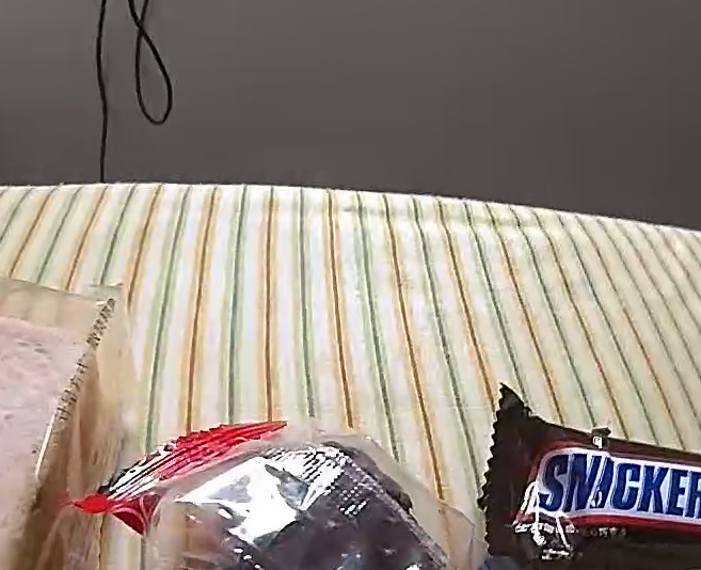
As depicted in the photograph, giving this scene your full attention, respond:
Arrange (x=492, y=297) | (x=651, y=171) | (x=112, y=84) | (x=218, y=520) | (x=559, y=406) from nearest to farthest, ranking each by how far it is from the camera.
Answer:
(x=218, y=520)
(x=559, y=406)
(x=492, y=297)
(x=112, y=84)
(x=651, y=171)

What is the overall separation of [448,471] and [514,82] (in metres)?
0.447

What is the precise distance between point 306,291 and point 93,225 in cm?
7.1

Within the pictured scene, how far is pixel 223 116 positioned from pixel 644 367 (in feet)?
1.385

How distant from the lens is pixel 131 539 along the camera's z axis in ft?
0.399

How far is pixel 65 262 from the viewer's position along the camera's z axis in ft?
0.584

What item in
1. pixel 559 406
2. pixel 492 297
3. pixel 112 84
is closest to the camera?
pixel 559 406

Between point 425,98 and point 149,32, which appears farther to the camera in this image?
point 425,98

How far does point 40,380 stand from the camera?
0.347 ft

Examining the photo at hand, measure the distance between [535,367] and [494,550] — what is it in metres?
0.065

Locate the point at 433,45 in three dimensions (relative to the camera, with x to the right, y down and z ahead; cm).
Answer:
(6.4, -19.2, 49.5)

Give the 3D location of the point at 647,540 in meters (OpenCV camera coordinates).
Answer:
(0.065, 0.053, 0.124)

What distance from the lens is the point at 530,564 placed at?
131mm

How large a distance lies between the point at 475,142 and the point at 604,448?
1.491 ft

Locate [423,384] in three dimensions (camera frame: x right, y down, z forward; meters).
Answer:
(0.018, 0.025, 0.164)

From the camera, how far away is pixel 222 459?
10.9 cm

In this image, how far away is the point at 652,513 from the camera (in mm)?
124

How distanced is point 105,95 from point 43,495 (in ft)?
1.553

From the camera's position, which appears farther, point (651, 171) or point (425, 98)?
point (651, 171)

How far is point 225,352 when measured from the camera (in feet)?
0.532

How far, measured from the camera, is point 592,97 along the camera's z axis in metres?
0.535

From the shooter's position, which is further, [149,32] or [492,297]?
[149,32]

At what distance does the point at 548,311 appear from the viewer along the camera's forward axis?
194 mm
